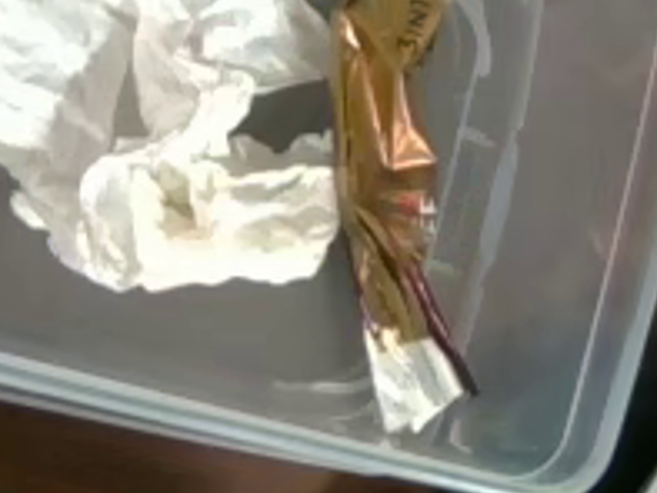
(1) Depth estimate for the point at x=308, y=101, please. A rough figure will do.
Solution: 35 cm
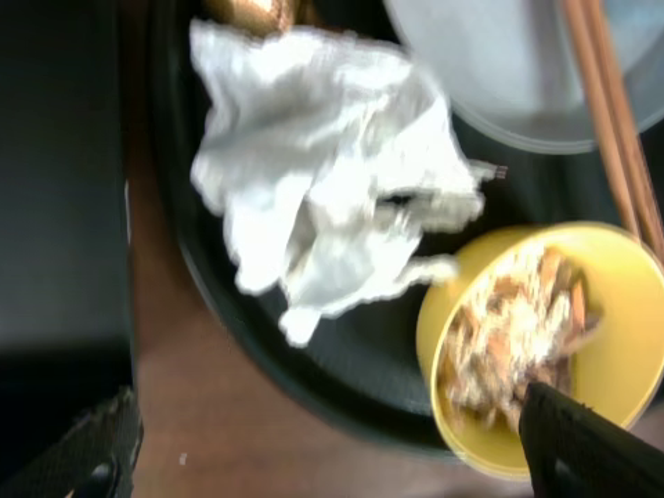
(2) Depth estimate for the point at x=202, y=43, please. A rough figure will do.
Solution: 16 cm
